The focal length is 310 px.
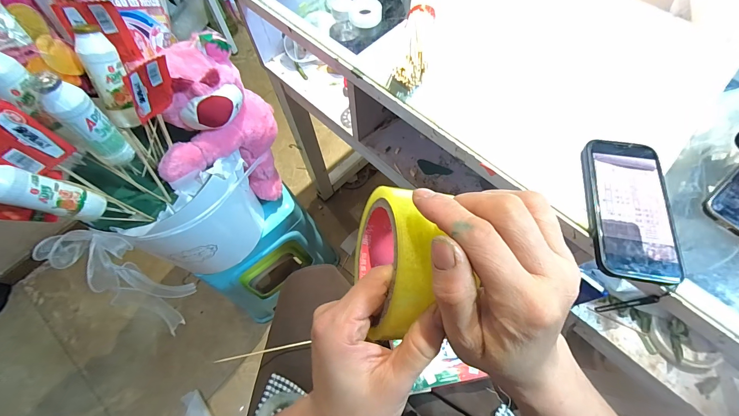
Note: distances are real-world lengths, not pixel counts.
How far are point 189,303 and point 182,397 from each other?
0.285 m

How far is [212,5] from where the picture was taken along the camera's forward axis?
1386 mm

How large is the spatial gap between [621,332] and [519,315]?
436 mm

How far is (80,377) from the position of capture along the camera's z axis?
3.178 feet

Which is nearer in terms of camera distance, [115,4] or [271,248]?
[115,4]

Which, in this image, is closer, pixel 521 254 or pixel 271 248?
pixel 521 254

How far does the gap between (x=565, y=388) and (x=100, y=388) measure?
52.13 inches

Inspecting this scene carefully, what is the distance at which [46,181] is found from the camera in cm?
32.8

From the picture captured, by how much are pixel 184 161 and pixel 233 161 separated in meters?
0.085

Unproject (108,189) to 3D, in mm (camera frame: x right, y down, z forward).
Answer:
(-405, -29, 483)

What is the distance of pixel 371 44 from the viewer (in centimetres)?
46.2

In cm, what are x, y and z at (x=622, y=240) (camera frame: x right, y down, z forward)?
(25.4, 3.2, 31.2)

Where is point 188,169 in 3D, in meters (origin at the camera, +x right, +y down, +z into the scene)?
(-0.266, -0.057, 0.459)

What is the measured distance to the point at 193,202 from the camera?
474 millimetres

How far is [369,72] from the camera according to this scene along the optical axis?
17.28 inches

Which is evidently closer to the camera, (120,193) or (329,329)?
(329,329)

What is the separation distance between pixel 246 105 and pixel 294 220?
0.303m

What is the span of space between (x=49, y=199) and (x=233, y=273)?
0.409 metres

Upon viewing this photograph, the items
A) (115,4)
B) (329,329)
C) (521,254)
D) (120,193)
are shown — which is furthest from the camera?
(120,193)

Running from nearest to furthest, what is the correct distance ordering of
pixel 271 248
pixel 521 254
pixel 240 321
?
pixel 521 254, pixel 271 248, pixel 240 321

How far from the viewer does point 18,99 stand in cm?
31.7

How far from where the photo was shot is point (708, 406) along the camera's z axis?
1.305ft

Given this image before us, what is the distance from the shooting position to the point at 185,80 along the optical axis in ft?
1.343
